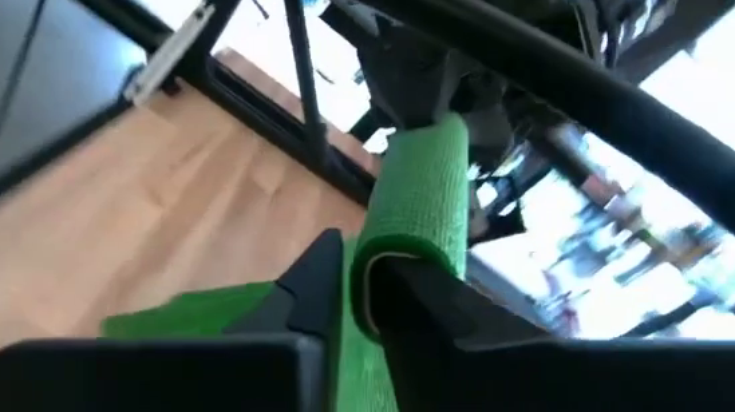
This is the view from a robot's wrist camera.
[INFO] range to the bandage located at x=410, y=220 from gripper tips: 2.3 centimetres
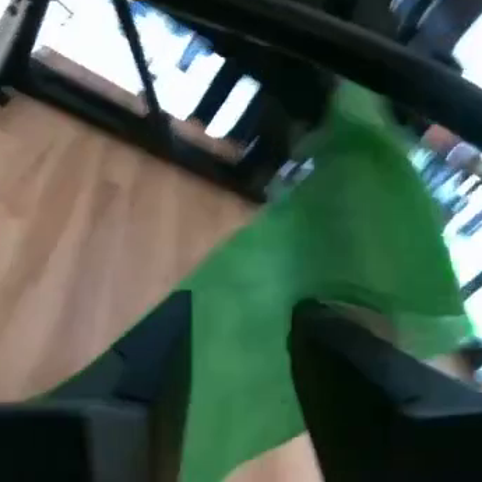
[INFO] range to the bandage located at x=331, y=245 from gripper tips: 2.7 centimetres
